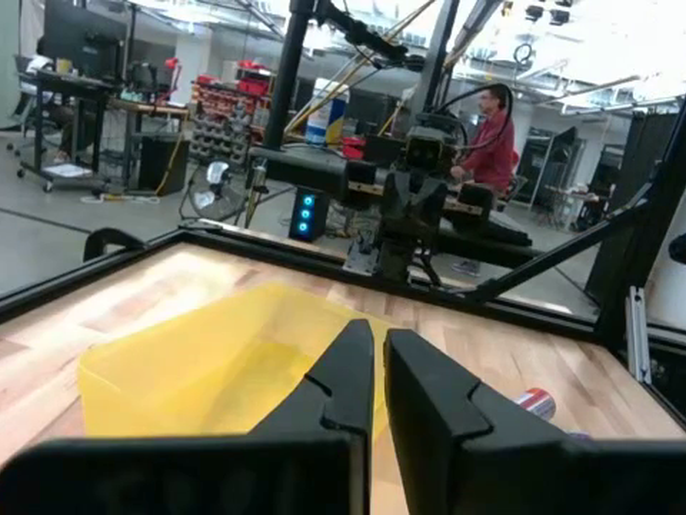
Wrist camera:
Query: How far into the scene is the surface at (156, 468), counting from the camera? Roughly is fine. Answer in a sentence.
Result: The camera is separated from the surface at (156, 468) by 4 cm.
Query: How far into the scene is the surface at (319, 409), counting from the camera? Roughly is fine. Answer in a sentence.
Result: The camera is separated from the surface at (319, 409) by 6 cm.
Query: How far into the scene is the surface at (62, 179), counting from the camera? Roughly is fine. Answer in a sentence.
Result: The camera is separated from the surface at (62, 179) by 332 cm.
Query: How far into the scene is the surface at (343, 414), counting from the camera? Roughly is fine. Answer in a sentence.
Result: The camera is separated from the surface at (343, 414) by 6 cm.
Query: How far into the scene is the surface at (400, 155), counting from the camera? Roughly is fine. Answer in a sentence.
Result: The camera is separated from the surface at (400, 155) by 56 cm.
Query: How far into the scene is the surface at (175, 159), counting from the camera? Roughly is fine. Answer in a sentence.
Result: The camera is separated from the surface at (175, 159) by 366 cm.
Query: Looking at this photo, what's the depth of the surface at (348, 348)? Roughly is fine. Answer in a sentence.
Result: The surface at (348, 348) has a depth from the camera of 9 cm.
